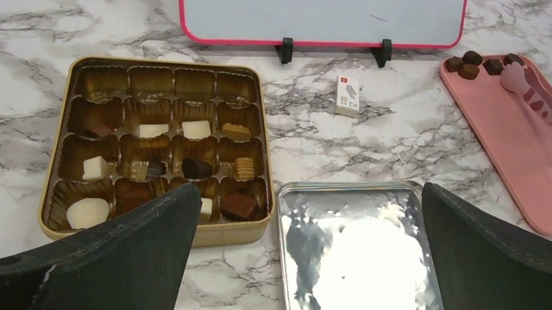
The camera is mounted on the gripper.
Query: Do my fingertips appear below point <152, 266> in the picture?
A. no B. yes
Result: A. no
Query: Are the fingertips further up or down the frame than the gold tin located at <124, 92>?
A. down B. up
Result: A. down
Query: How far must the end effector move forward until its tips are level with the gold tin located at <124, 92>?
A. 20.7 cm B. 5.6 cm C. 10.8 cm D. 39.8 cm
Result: A. 20.7 cm
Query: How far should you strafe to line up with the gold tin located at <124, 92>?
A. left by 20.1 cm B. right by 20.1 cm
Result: A. left by 20.1 cm
